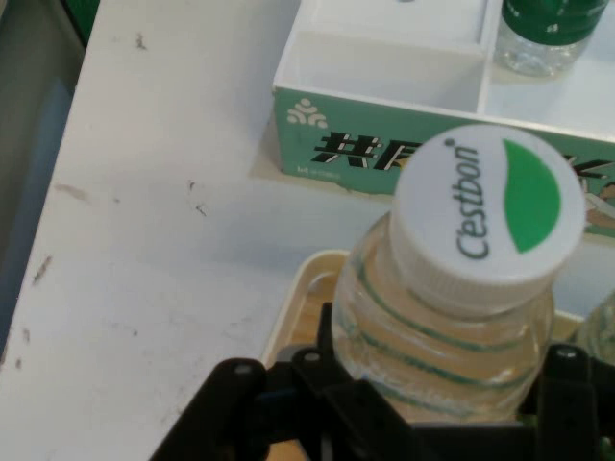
sensor-to-point at (263,105) distance (m):
0.398
the point at (169,179) or the point at (19,174) farther away:
point at (19,174)
the point at (135,232) depth value (m):
0.356
camera depth of the point at (196,60) (m):
0.421
depth reading for the point at (348,242) (m):
0.344
